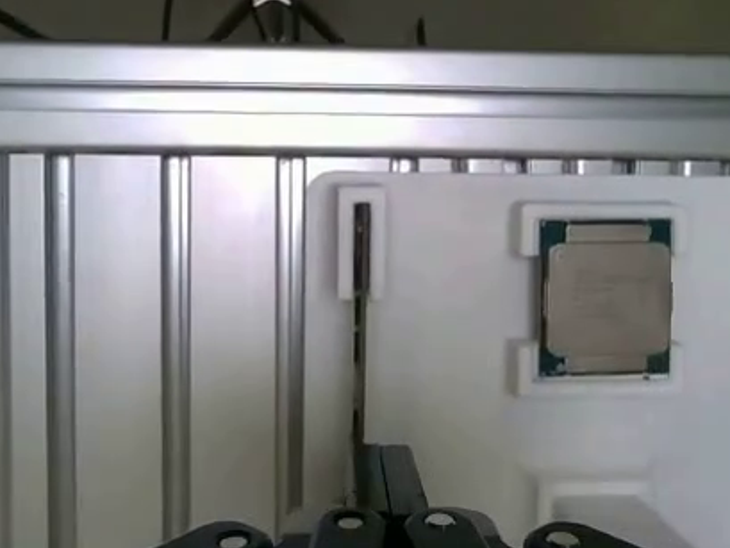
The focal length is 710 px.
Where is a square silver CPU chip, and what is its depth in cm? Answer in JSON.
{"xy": [607, 284], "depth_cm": 22.7}
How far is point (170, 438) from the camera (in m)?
0.24
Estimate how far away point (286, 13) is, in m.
0.72
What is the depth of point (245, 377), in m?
0.24
